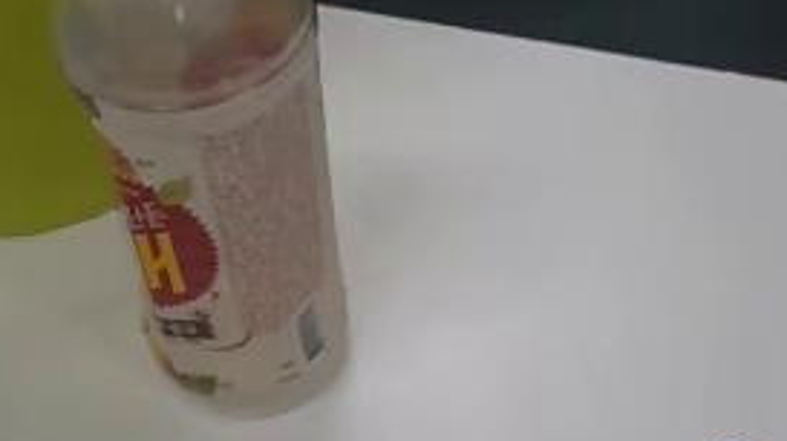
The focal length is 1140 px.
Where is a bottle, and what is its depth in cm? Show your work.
Pixel: (183, 21)
Opposite edges: (77, 91), (318, 66)
Size in the image = √((318 − 77)² + (91 − 66)²) = 242 px
Real size ≈ 6.0 cm
Depth = focal length × real size ÷ size in the image = 1140 × 6.0 ÷ 242 = 28.3 cm
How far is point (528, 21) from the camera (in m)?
1.58
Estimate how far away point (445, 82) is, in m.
0.48
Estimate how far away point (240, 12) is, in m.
0.26
